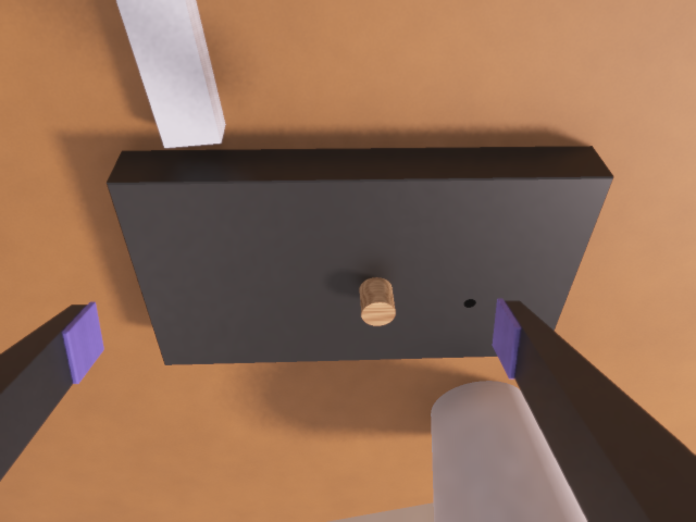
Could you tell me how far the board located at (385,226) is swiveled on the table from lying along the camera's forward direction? 86°
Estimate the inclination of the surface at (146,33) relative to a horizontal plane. 0°
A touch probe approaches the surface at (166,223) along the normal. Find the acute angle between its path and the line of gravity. 0°
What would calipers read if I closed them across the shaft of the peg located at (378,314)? 12 mm
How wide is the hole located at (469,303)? 5 mm
